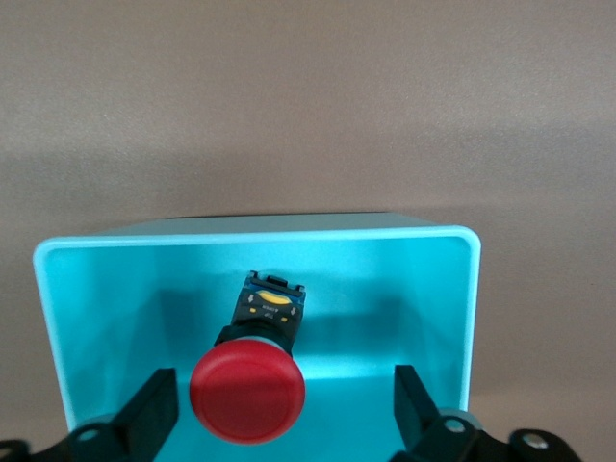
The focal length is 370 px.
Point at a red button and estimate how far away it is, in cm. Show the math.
Location: (246, 384)
Endpoints: (190, 391), (304, 391)
Apparent size = 304 − 190 = 114 px
True size ≈ 3.7 cm
Depth = focal length × true size ÷ apparent size = 370 × 3.7 ÷ 114 = 12.0 cm
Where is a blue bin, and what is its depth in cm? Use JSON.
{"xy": [138, 297], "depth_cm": 17.4}
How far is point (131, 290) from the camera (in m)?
0.168
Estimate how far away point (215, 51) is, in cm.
16.9
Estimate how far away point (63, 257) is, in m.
0.125
